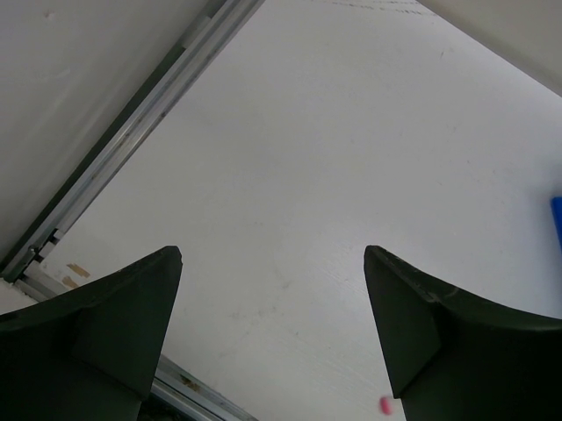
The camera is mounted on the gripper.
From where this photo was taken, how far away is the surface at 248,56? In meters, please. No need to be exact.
about 0.54 meters
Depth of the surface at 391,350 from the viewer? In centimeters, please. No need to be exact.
about 11 centimeters
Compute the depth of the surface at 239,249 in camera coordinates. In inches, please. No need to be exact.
about 19 inches
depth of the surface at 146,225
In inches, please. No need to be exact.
about 18 inches
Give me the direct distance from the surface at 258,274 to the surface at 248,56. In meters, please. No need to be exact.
about 0.34 meters
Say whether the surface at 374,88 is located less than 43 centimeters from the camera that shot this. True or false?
false
